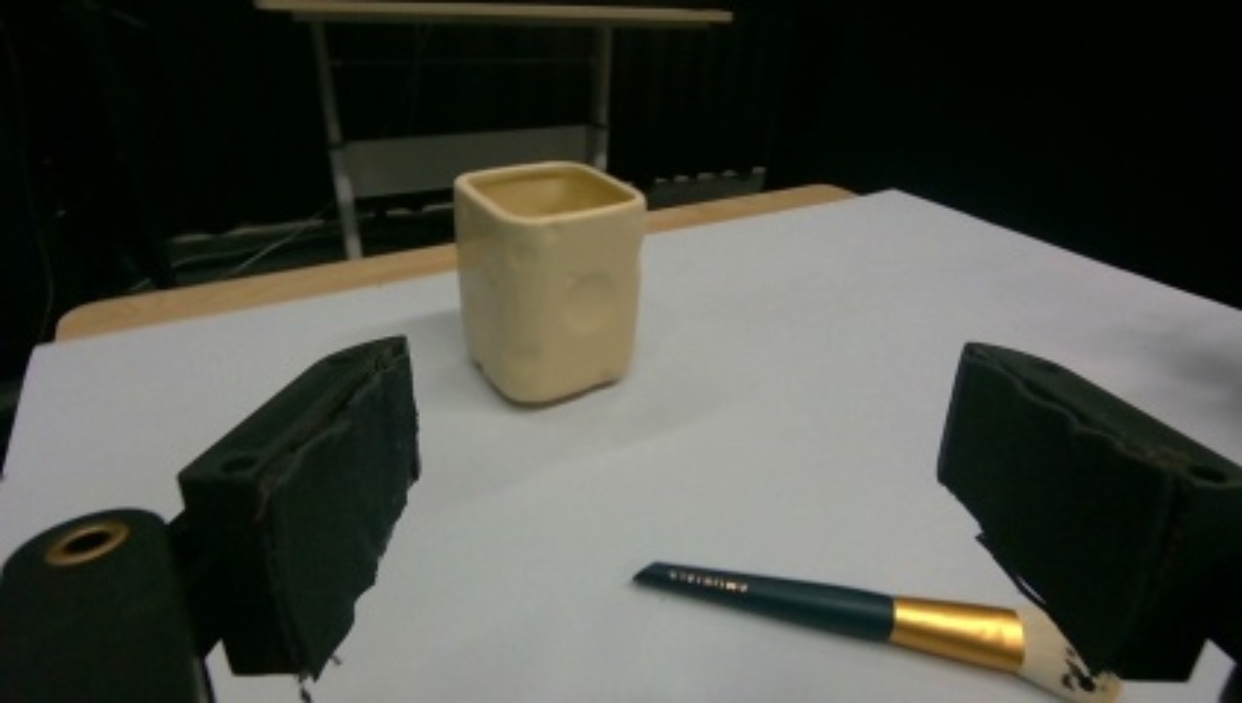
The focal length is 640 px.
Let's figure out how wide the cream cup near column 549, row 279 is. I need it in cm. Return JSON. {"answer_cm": 9.8}
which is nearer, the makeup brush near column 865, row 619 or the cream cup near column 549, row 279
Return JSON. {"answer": "makeup brush"}
